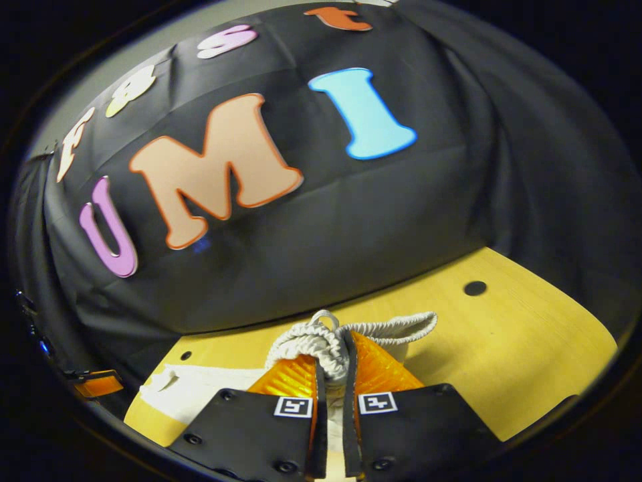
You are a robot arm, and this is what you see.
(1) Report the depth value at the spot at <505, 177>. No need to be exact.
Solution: Its depth is about 42 cm.
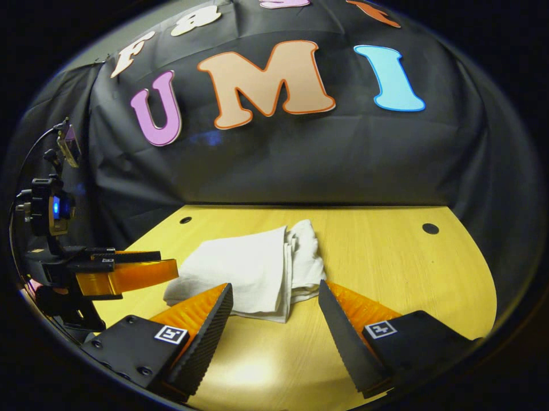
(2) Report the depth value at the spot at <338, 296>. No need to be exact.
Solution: Its depth is about 12 cm.
